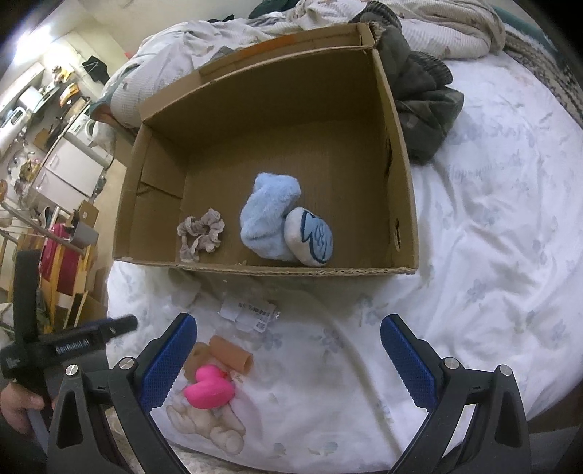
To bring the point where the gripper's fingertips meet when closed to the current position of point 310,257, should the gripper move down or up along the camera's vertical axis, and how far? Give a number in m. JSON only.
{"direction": "up", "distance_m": 0.033}

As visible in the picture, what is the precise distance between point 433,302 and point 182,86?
17.44 inches

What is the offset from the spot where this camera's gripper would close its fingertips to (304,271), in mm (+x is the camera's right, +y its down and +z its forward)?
(7, -26, -7)

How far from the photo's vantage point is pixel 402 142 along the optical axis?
0.352 feet

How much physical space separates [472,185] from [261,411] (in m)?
0.32

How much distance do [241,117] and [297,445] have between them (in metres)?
0.35

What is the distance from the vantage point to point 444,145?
0.662ft

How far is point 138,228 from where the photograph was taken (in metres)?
0.22

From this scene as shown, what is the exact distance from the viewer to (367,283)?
187 mm

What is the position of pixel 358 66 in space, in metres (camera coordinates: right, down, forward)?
(0.060, -0.162, 0.138)

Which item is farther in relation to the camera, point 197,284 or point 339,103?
point 197,284

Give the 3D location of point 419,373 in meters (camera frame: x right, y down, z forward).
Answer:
(0.048, 0.044, 0.064)

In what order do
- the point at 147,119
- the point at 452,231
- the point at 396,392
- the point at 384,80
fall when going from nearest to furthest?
the point at 384,80, the point at 396,392, the point at 452,231, the point at 147,119

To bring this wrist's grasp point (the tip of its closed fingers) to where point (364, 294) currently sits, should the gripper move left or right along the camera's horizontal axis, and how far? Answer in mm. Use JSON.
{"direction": "right", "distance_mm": 64}

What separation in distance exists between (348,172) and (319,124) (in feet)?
0.24

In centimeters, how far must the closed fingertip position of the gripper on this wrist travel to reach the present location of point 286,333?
7.8

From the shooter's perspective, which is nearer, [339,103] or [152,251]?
[339,103]

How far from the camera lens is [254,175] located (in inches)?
9.99

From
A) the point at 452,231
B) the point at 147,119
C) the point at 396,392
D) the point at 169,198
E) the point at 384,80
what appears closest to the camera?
the point at 384,80

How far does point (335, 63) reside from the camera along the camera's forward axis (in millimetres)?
139

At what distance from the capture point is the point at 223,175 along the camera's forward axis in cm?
27.1

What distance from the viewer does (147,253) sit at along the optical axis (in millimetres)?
237

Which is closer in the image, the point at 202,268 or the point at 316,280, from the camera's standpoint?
the point at 202,268

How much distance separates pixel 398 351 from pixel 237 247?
200 mm

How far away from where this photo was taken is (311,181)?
0.749 feet

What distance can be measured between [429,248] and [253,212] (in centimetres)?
15.6

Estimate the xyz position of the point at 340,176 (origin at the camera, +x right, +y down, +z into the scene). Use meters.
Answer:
(0.053, -0.079, 0.218)
